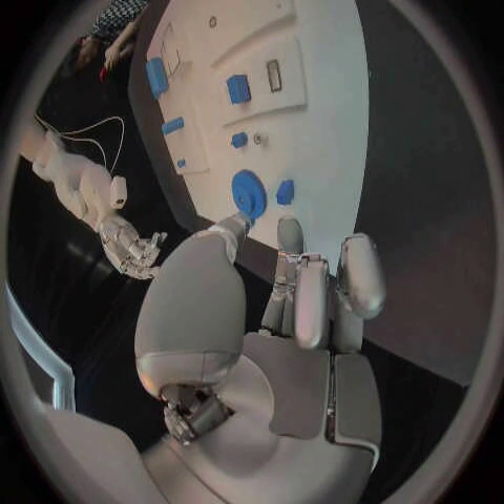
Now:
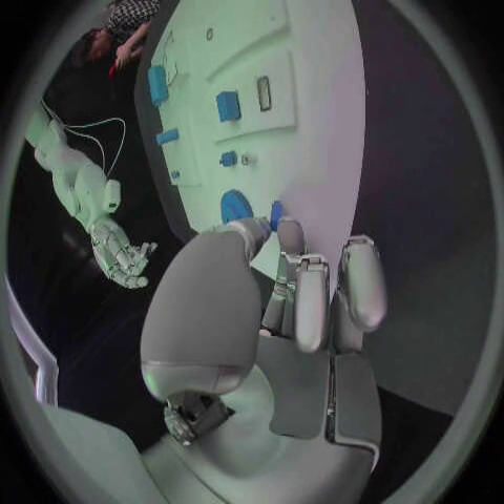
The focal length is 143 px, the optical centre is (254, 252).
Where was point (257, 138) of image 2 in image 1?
[268, 117]
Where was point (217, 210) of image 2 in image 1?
[228, 192]
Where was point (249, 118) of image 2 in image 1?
[259, 99]
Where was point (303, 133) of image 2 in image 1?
[314, 111]
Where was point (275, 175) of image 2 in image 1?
[287, 152]
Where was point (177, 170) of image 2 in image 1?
[183, 158]
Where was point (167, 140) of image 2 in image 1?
[170, 130]
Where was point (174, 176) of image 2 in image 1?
[180, 165]
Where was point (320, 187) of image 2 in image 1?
[331, 160]
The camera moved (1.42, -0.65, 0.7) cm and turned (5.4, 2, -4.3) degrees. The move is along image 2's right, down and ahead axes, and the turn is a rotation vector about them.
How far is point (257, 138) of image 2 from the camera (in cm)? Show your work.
Match in image 1: (268, 117)
Lens distortion: too large to triangulate
Depth by eye ≈ 12.3 cm
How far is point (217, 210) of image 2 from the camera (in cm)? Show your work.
Match in image 1: (228, 192)
Lens distortion: too large to triangulate
Depth by eye ≈ 23.7 cm
